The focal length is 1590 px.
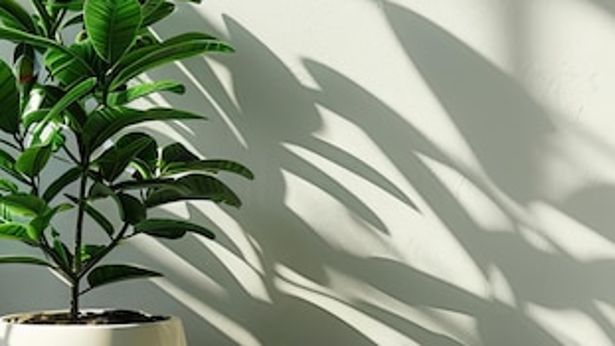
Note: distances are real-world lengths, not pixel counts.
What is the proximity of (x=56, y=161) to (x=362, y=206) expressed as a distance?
699mm

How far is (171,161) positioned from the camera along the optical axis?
3.33 meters

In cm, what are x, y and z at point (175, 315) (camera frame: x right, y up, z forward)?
(-30, -33, 367)

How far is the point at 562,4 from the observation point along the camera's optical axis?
3.63 m

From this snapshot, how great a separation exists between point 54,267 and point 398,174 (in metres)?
0.83

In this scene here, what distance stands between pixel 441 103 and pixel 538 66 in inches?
9.4

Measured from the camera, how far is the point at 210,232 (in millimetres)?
3475

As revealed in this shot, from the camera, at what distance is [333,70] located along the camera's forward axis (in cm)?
364

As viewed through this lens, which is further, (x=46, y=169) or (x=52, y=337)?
(x=46, y=169)

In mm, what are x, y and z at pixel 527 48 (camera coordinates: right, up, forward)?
(504, 287, 3632)

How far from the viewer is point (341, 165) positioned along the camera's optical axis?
3.65 m

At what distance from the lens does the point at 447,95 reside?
11.9ft

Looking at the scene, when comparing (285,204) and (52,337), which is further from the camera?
(285,204)

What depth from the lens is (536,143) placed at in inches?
143

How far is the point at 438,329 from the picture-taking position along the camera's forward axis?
3654 mm

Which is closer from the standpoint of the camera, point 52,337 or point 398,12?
point 52,337

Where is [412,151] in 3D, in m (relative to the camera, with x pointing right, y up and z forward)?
(0.24, 0.05, 3.64)

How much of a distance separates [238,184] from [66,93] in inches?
24.9

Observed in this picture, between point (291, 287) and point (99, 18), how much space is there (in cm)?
92

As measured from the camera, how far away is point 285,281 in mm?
3667

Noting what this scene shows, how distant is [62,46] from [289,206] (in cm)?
75
